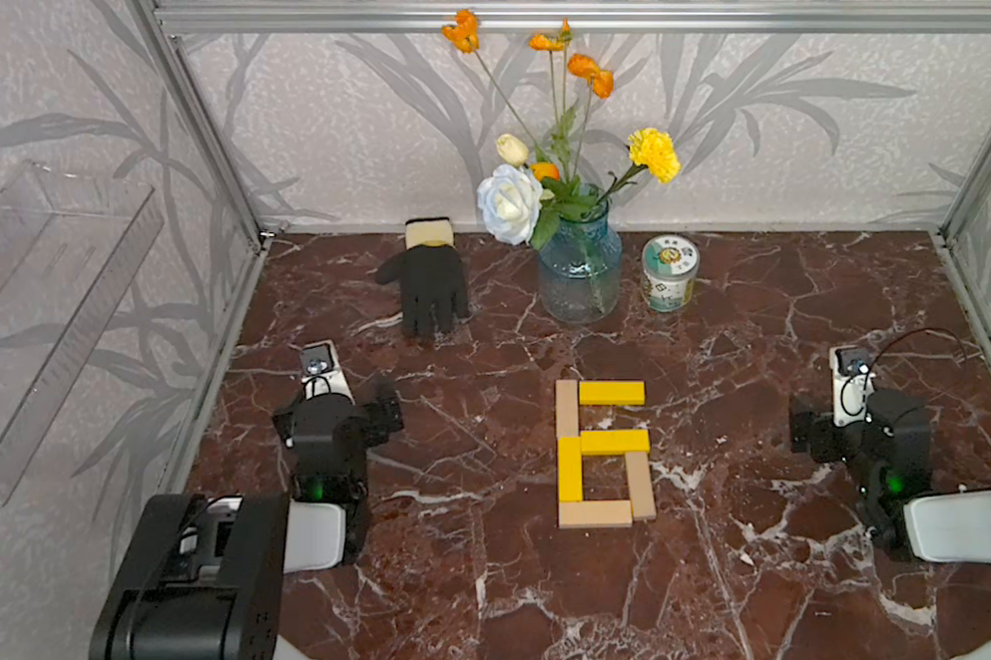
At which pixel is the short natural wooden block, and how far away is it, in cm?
(566, 391), 102.5 cm
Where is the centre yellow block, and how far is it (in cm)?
(596, 441), 97.8 cm
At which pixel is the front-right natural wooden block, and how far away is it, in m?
(640, 494), 0.928 m
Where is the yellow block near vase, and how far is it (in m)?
(589, 394), 1.031 m
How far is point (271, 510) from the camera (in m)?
0.502
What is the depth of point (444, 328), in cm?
110.1
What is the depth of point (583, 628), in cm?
83.6
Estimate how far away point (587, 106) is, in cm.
105.5
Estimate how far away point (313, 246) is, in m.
1.222
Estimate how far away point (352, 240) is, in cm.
124.5
